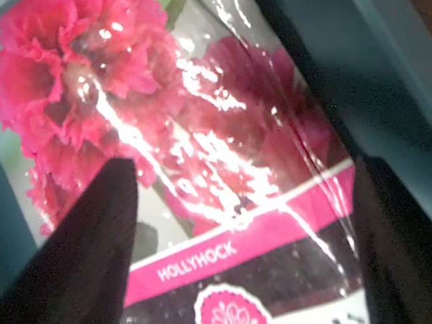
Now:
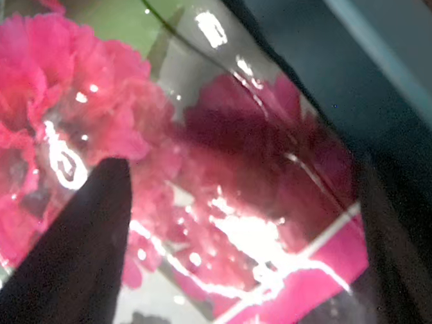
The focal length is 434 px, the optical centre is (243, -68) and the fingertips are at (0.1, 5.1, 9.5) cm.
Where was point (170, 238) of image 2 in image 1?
[166, 164]
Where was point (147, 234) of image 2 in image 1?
[147, 156]
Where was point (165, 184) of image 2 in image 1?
[167, 119]
